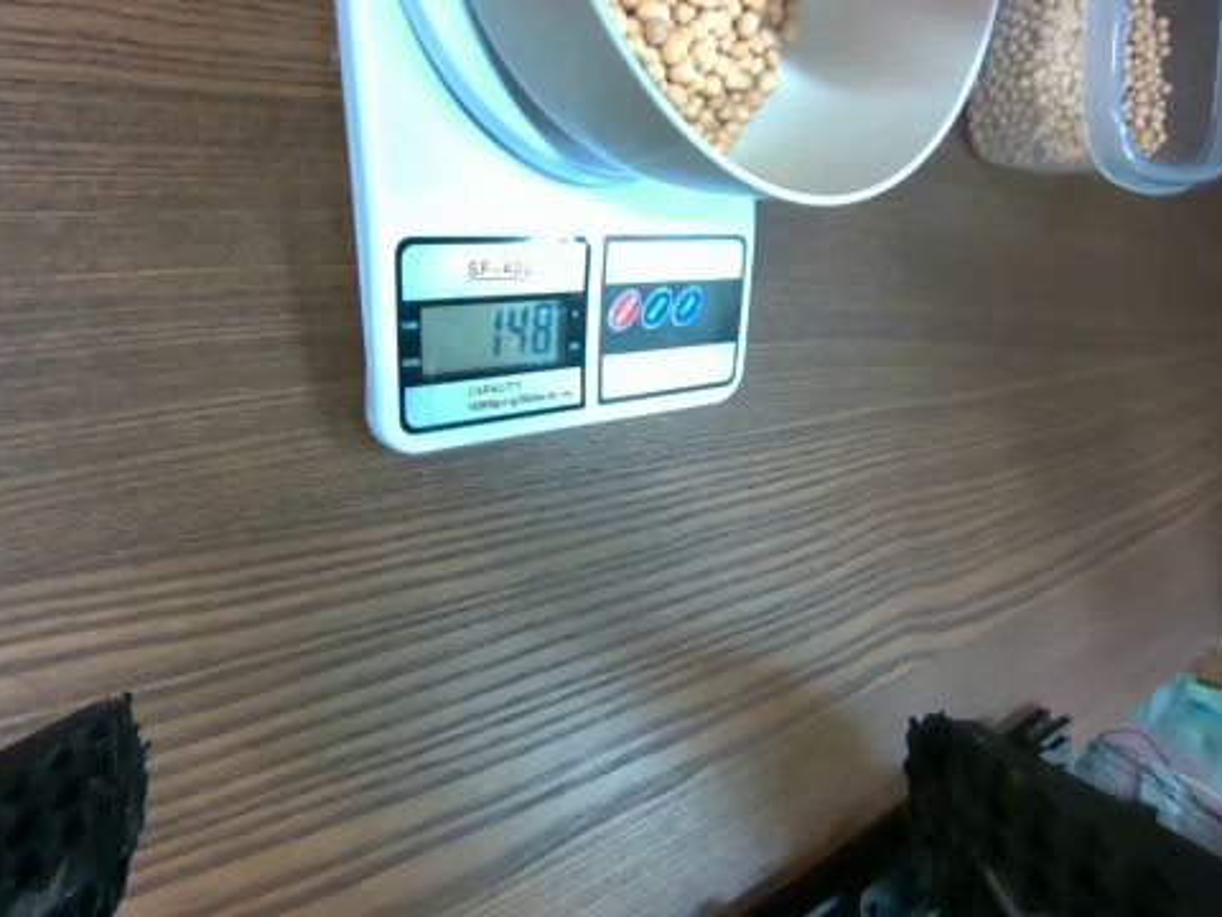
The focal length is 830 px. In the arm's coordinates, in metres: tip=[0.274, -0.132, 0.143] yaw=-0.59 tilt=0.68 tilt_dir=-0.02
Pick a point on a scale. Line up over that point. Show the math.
Scale: pixel (553, 268)
Going straight down, the gripper lands at: (220, 528)
Offset right in the image: about 0.096 m
Offset up in the image: about 0.075 m
Image right, in the arm's axes = (cos(yaw), sin(yaw)) = (cos(-0.59), sin(-0.59)) = (0.831, -0.556)
Image up, in the arm's axes = (-sin(yaw), cos(yaw)) = (0.556, 0.831)
Move = offset right * image right + offset up * image up = 0.096 * (0.831, -0.556) + 0.075 * (0.556, 0.831) = (0.121, 0.009) m
New position = tip + move = (0.274, -0.132) + (0.121, 0.009) = (0.395, -0.123) m
Distance to move = sqrt(0.121^2 + 0.009^2) = 0.121 m
Already lined up (within 0.02 m)? 0.121 >= 0.02, so no
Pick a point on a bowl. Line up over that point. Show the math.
Bowl: pixel (846, 128)
Going straight down, the gripper lands at: (220, 528)
Offset right in the image: about 0.156 m
Offset up in the image: about 0.113 m
Image right, in the arm's axes = (cos(yaw), sin(yaw)) = (cos(-0.59), sin(-0.59)) = (0.831, -0.556)
Image up, in the arm's axes = (-sin(yaw), cos(yaw)) = (0.556, 0.831)
Move = offset right * image right + offset up * image up = 0.156 * (0.831, -0.556) + 0.113 * (0.556, 0.831) = (0.192, 0.007) m
New position = tip + move = (0.274, -0.132) + (0.192, 0.007) = (0.466, -0.125) m
Distance to move = sqrt(0.192^2 + 0.007^2) = 0.192 m
Already lined up (within 0.02 m)? 0.192 >= 0.02, so no
